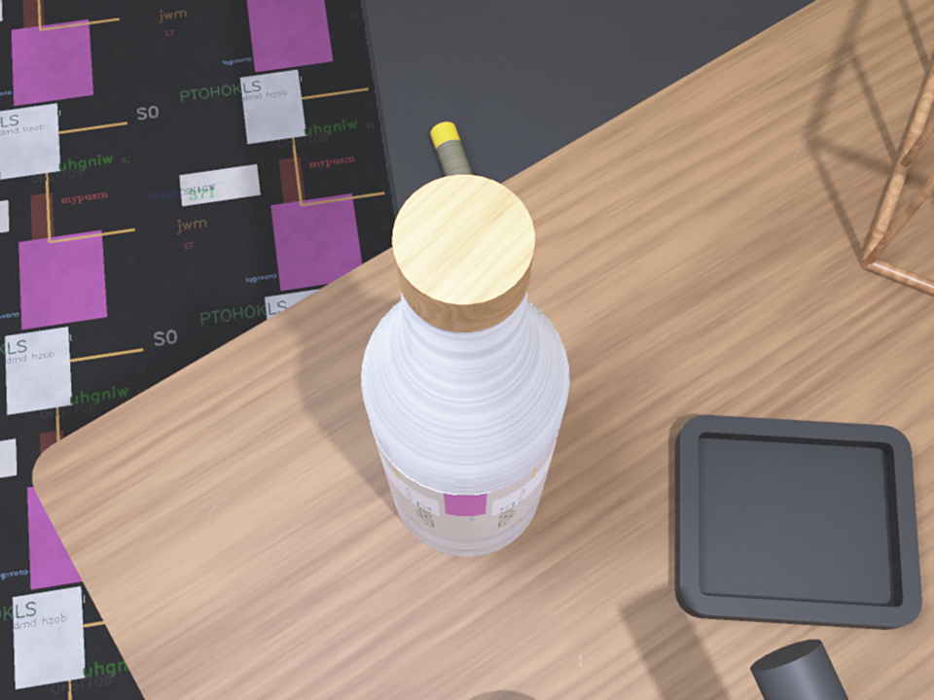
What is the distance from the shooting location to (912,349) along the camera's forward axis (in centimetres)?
47.7

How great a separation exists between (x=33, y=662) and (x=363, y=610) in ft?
3.465

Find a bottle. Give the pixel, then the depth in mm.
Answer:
[465,370], 276 mm

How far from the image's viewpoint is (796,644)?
1.089ft

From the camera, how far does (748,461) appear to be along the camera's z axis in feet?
1.503

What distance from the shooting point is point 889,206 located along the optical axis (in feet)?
1.613

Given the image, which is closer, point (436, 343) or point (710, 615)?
point (436, 343)

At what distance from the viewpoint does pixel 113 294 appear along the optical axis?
1.504 metres

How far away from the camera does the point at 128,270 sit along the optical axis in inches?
59.65

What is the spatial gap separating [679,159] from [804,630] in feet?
0.679

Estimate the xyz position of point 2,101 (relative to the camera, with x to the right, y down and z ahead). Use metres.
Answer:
(-0.651, -0.349, 1.601)

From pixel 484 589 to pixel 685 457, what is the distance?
9.4cm

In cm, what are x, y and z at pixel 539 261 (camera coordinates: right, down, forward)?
(3.1, -3.8, 49.1)

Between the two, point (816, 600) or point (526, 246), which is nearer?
point (526, 246)

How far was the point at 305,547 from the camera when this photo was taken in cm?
45.0

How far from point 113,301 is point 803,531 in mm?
1217

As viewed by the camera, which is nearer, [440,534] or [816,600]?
[440,534]

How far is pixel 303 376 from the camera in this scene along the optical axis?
1.554 ft
